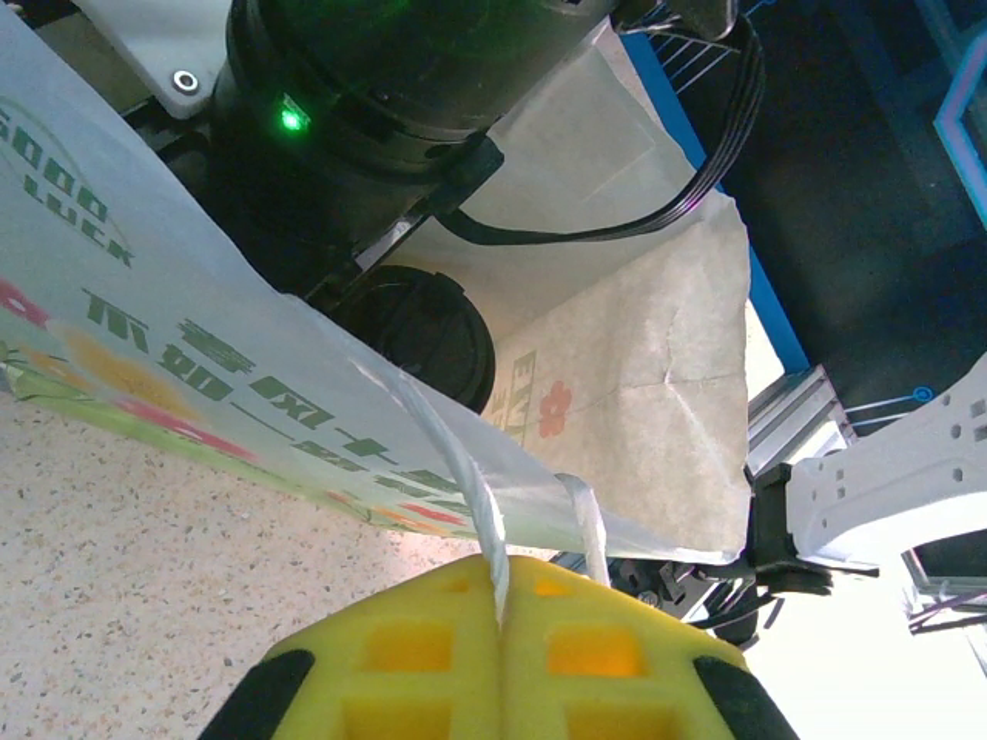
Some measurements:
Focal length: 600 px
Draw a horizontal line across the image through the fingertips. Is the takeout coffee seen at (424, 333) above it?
Yes.
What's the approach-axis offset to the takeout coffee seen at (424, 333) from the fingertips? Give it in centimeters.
About 16.8 cm.
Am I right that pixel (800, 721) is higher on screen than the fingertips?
No.
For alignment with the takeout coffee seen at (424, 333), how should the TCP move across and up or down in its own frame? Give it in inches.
Go 1.3 in to the left and 1.2 in down.
